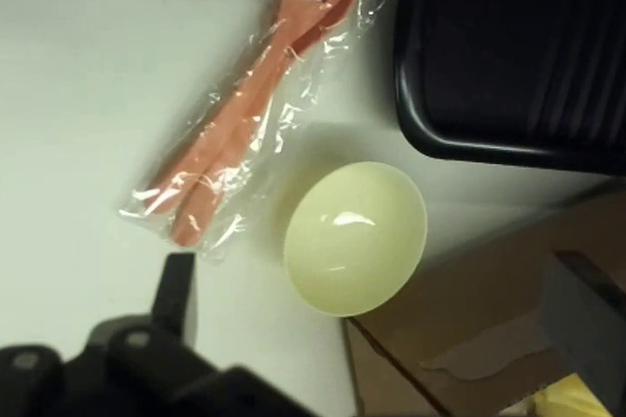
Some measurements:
Side to side, the width of the white bowl is about 8 cm.
From the white bowl at [355, 240] to the black tray at [557, 34] it is 17 cm.
The black tray is at a depth of 37 cm.
